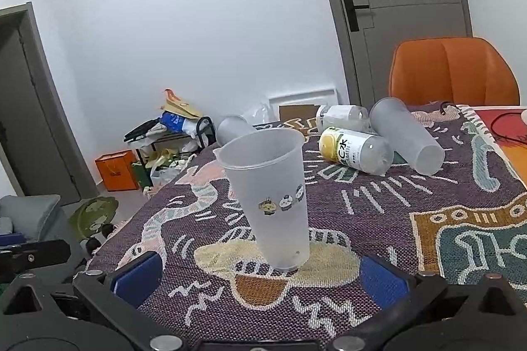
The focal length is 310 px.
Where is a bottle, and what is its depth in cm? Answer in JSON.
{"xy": [368, 153], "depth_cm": 46.1}
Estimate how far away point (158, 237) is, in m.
0.478
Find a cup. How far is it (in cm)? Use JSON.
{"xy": [250, 174], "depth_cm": 27.8}
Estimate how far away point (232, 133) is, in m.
0.680
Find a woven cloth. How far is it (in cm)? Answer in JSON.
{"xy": [468, 221], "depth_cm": 31.8}
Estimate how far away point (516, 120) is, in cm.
53.4
